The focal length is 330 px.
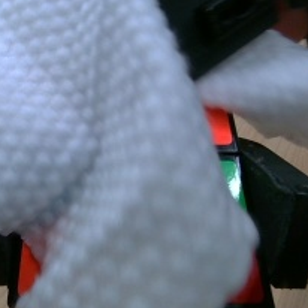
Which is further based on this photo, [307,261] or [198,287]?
[307,261]

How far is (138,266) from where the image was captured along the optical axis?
0.056 meters

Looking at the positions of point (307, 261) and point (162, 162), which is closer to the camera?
point (162, 162)

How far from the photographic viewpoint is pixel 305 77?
8.9 centimetres

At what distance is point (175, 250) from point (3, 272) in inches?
2.20

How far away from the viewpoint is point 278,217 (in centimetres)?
9.3

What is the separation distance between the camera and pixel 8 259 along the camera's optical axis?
8.3 centimetres

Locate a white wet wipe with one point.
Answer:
(77, 145)

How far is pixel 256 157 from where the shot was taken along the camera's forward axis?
10.7 centimetres

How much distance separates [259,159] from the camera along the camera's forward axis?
10.7cm

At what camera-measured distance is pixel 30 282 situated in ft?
0.276

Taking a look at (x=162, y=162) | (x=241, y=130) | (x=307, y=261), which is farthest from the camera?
(x=241, y=130)

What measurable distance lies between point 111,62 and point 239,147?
0.065 metres

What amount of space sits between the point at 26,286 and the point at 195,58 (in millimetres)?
73

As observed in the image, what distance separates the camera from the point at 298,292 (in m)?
0.173

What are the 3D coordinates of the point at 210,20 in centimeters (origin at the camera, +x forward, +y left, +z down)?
(7.2, -1.2, -2.9)

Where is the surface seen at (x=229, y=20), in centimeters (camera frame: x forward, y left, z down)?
(7.5, -1.6, -2.9)

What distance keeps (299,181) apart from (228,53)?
4.0 cm
